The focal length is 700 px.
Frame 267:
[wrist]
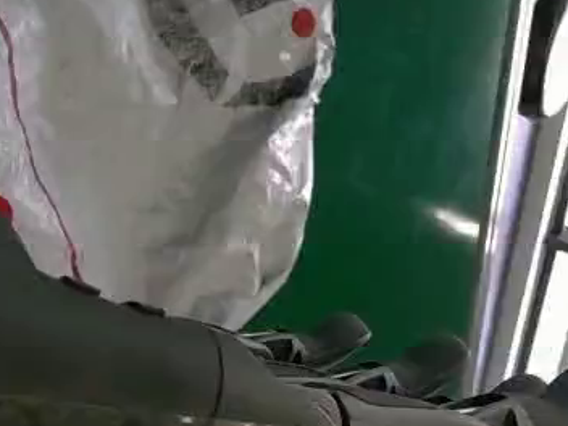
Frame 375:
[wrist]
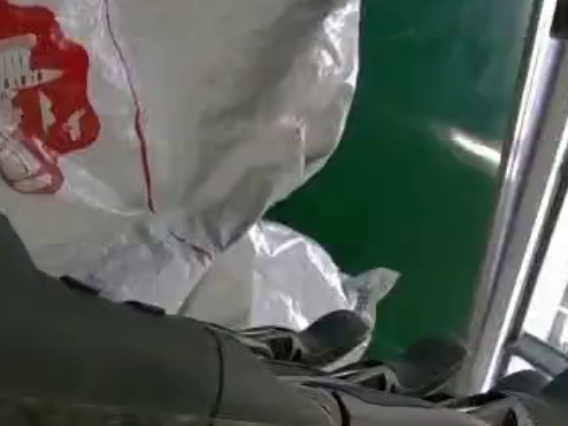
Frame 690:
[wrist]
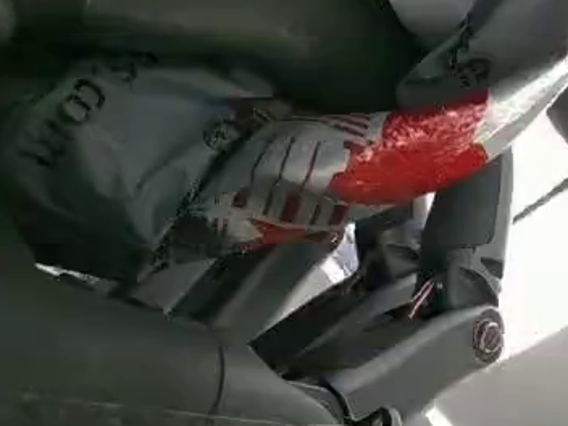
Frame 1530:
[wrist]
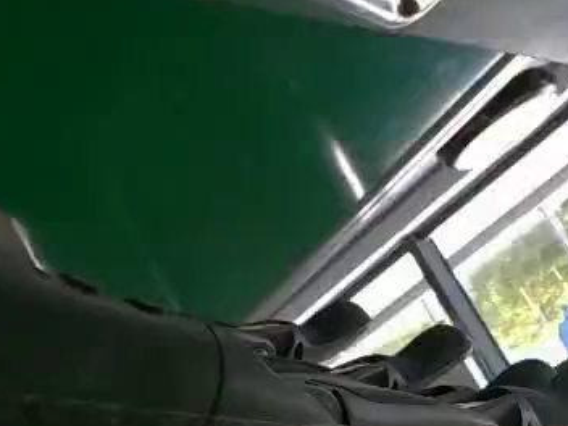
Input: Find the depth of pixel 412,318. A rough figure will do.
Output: Approx. 180 in
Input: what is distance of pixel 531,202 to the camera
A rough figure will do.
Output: Approx. 153 in
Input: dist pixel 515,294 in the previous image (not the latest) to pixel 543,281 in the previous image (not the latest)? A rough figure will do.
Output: Approx. 7 in
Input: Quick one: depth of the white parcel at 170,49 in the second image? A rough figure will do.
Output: Approx. 19 in
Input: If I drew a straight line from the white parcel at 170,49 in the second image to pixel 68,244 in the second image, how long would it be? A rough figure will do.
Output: Approx. 5 in
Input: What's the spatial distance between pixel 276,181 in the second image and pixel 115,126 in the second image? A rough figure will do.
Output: Approx. 5 in
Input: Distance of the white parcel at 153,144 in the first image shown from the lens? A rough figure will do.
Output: Approx. 18 in
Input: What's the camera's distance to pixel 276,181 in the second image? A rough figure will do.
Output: Approx. 22 in
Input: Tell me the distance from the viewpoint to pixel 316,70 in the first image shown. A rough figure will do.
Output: Approx. 19 in
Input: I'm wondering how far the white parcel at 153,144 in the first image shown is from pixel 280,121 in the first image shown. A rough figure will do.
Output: Approx. 3 in
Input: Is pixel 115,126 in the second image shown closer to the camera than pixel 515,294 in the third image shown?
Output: Yes
